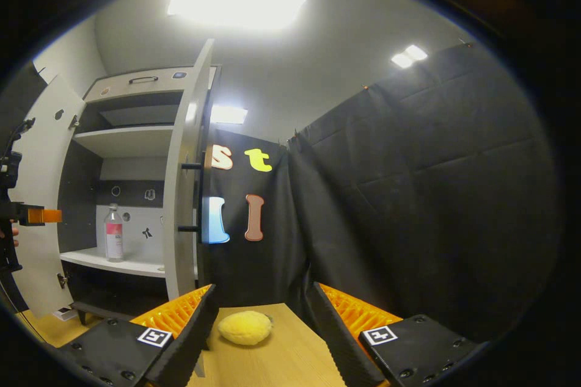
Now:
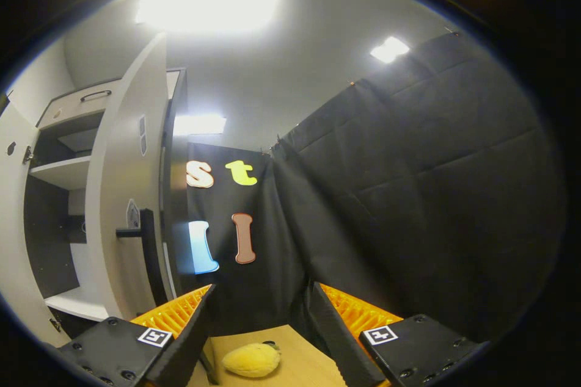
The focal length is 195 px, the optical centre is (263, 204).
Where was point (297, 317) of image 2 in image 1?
[294, 299]
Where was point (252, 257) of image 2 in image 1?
[259, 236]
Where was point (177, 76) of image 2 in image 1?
[215, 71]
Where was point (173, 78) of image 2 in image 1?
[213, 72]
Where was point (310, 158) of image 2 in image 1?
[322, 152]
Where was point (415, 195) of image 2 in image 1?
[411, 189]
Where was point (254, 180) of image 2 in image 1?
[269, 167]
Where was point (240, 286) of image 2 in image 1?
[245, 262]
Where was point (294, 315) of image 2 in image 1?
[291, 297]
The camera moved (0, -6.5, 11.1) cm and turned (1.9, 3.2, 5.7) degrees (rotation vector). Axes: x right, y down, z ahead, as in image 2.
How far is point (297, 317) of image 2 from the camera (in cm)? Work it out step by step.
In image 1: (294, 299)
Lens distortion: too large to triangulate
Depth ≈ 94.4 cm
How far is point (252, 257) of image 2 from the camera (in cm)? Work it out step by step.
In image 1: (259, 236)
Lens distortion: too large to triangulate
Depth ≈ 100.1 cm
